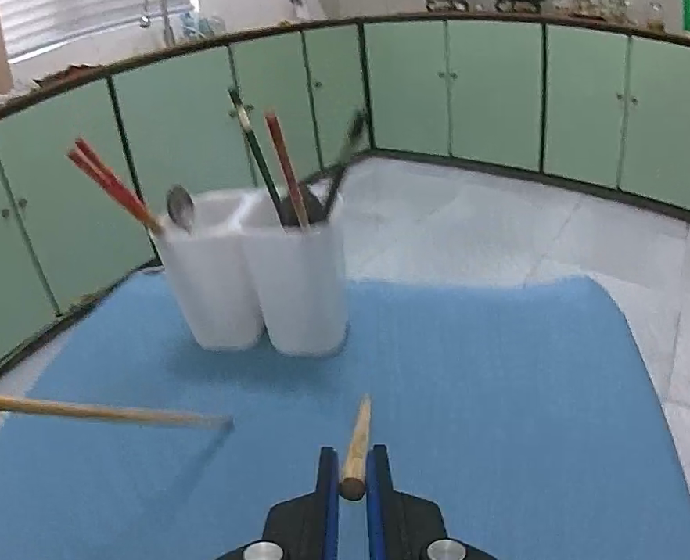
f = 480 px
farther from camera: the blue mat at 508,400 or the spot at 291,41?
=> The spot at 291,41.
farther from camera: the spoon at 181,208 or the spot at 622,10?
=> The spot at 622,10.
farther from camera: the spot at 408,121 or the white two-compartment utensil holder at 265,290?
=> The spot at 408,121.
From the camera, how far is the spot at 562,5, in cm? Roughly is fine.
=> 170 cm.
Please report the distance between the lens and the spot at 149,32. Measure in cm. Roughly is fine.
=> 191 cm.
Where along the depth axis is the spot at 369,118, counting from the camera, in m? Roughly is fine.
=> 2.52 m.
